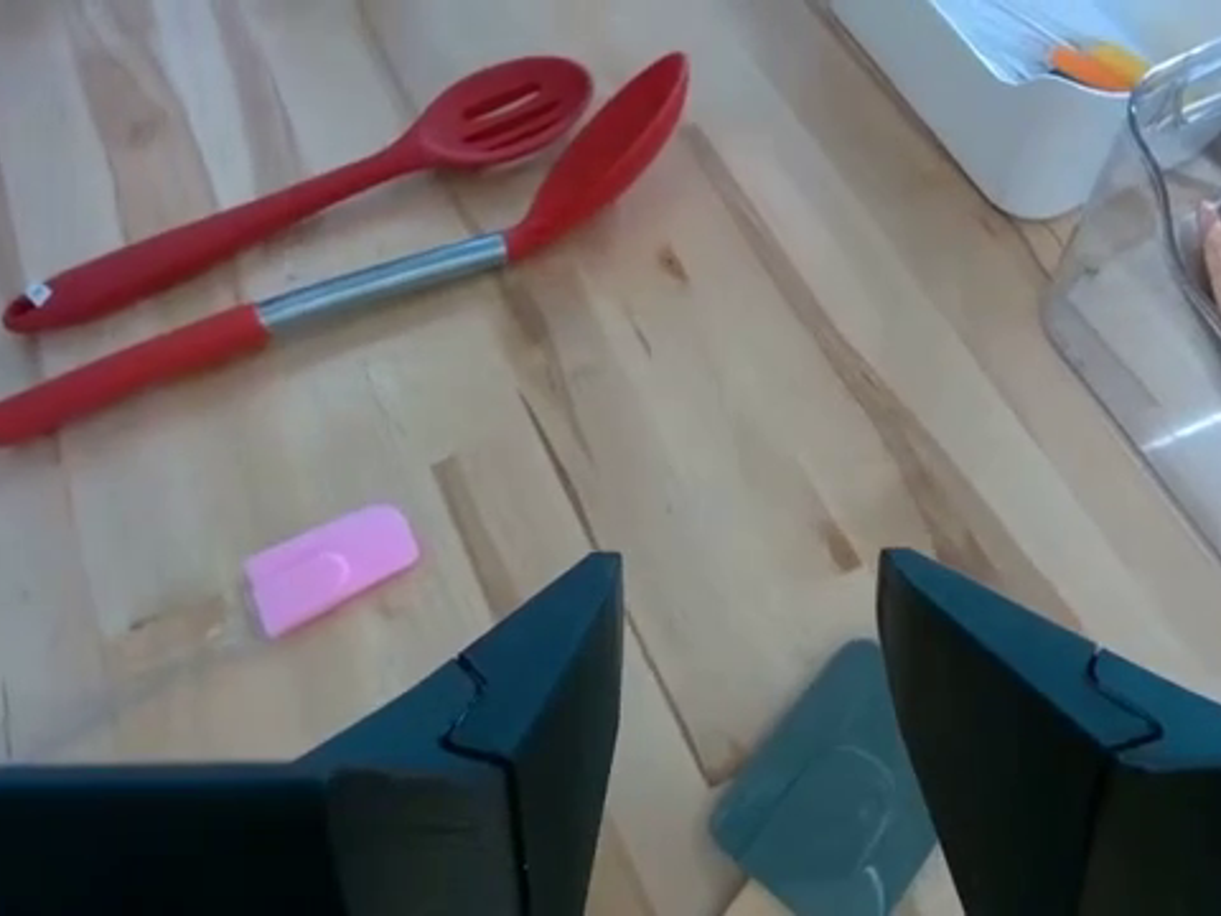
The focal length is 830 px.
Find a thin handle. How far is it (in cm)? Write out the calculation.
Pixel: (158, 263)
Edges: (5, 326), (409, 158)
Size in pixels = √((409 - 5)² + (326 - 158)²) = 438 px
Actual size ≈ 18.0 cm
Distance = focal length · actual size / size in pixels = 830 · 18.0 / 438 = 34.1 cm
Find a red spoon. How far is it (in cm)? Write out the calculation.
Pixel: (515, 105)
Edges: (20, 295), (589, 80)
Size in pixels = √((589 - 20)² + (295 - 80)²) = 608 px
Actual size ≈ 26.0 cm
Distance = focal length · actual size / size in pixels = 830 · 26.0 / 608 = 35.5 cm
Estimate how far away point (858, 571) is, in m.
0.309
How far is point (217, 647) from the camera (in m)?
0.296
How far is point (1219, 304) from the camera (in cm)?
35.5
